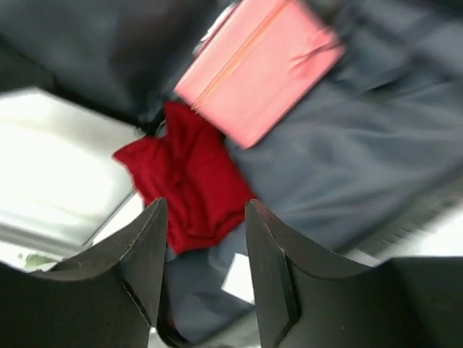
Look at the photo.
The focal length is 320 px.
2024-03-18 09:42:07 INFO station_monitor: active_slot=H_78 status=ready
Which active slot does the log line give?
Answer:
The active slot is H_78.
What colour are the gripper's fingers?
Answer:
Black or very dark grey
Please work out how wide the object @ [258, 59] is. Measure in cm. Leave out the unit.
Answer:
19.4
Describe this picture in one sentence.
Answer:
A blurry wrist-camera view shows two dark gripper fingers in front of a crumpled dark red cloth and a flat pinkish-red rectangular object on a dark surface.
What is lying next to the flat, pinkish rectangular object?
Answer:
A crumpled piece of cloth is lying next to it.
